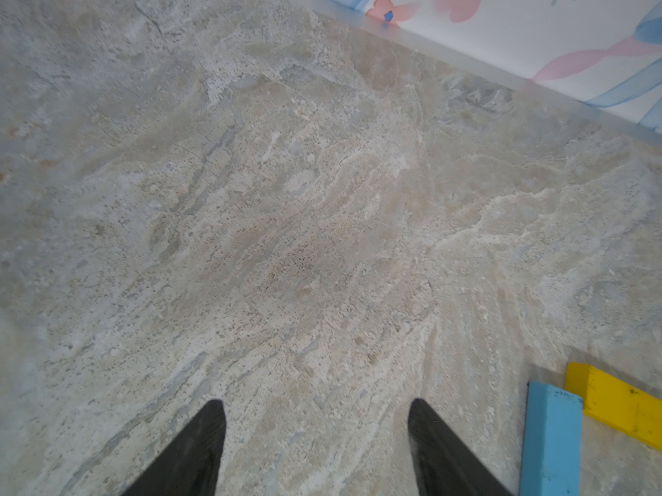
To be level with the yellow block at 617,404, the gripper must still advance 66 mm.
Measured sideways from the fingers, the position of the yellow block at 617,404 is 209 mm right.
